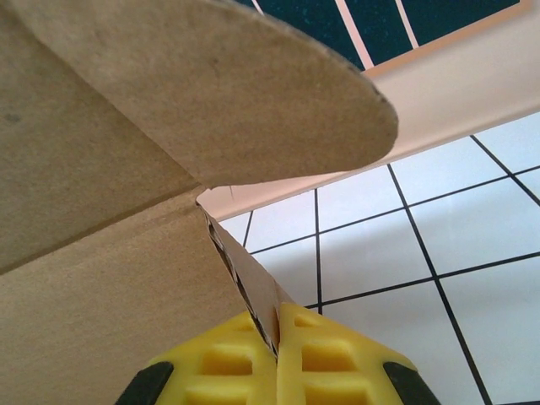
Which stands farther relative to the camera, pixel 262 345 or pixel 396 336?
pixel 396 336

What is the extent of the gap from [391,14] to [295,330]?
405 mm

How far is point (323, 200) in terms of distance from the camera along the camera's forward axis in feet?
1.408

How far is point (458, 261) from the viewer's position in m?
0.270

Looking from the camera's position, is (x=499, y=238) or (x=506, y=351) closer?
(x=506, y=351)

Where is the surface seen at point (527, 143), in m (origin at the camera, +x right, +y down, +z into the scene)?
(0.267, -0.064, 0.342)

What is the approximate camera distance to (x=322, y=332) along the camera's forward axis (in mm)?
75

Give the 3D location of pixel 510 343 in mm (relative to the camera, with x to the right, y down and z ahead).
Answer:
(151, 87, 208)

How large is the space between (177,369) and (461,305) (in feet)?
0.793

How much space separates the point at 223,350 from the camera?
71mm

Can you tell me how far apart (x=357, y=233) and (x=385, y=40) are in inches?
9.04

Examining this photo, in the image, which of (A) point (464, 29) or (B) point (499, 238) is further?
(A) point (464, 29)

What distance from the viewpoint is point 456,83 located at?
40.4cm

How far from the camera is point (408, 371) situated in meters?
0.060

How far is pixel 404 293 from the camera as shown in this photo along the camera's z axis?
270 mm

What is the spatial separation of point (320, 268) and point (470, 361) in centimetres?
15.2

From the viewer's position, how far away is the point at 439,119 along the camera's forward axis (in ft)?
1.405
